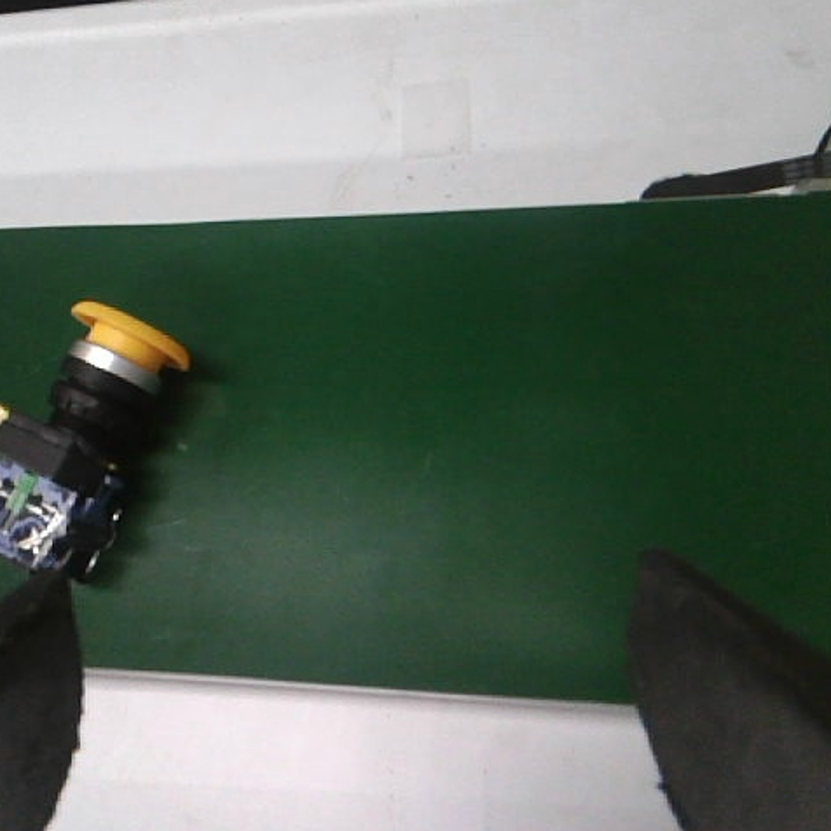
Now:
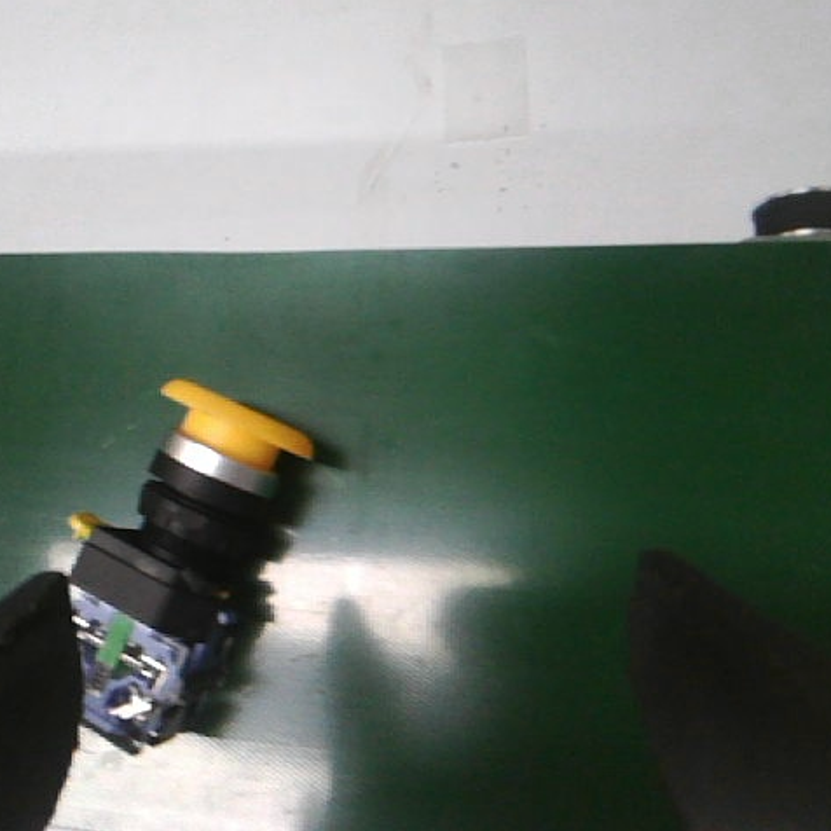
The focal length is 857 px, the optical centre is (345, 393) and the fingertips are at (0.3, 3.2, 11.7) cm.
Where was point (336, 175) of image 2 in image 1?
[310, 187]
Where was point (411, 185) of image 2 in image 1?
[373, 194]
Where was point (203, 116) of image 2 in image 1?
[201, 142]
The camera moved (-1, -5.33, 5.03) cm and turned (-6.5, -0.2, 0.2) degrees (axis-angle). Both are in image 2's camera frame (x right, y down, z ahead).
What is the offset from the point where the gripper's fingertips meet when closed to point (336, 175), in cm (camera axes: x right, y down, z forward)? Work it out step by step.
In image 1: (310, 187)
Lens distortion: small
Without the rotation = (310, 187) rotated by (6.5, 0.2, -0.2) degrees = (311, 81)
Disparity in y = 81 - 175 = -94 px
Pixels from centre = 81 - 393 = -312 px
Depth = (focal length · move down - pixels from centre · move ahead) / disparity = (857 · (-5.33) - (-312) · 5.03) / (-94) = (-4567.81 - (-1569.36)) / (-94) = -2998.45 / (-94) = 31.9 cm
Right of the camera = (x - centre x) · depth / focal length = (336 - 345) · 31.9 / 857 = -0.3 cm
Down from the camera = (y - centre y) · depth / focal length = (175 - 393) · 31.9 / 857 = -8.1 cm
Offset = (right, down, depth) - fingertips = (-0.3, -8.1, 31.9) - (0.3, 3.2, 11.7) = (-0.6, -11.3, 20.2) cm
Between the fingers? no
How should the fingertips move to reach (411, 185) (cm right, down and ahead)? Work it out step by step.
In image 1: (373, 194)
Lens distortion: small
Without the rotation = (373, 194) rotated by (6.5, 0.2, -0.2) degrees = (376, 88)
Disparity in y = 88 - 185 = -97 px
Pixels from centre = 88 - 393 = -305 px
Depth = (focal length · move down - pixels from centre · move ahead) / disparity = (857 · (-5.33) - (-305) · 5.03) / (-97) = (-4567.81 - (-1534.15)) / (-97) = -3033.66 / (-97) = 31.3 cm
Right of the camera = (x - centre x) · depth / focal length = (411 - 345) · 31.3 / 857 = 2.4 cm
Down from the camera = (y - centre y) · depth / focal length = (185 - 393) · 31.3 / 857 = -7.6 cm
Offset = (right, down, depth) - fingertips = (2.4, -7.6, 31.3) - (0.3, 3.2, 11.7) = (2.1, -10.8, 19.6) cm
Between the fingers? no
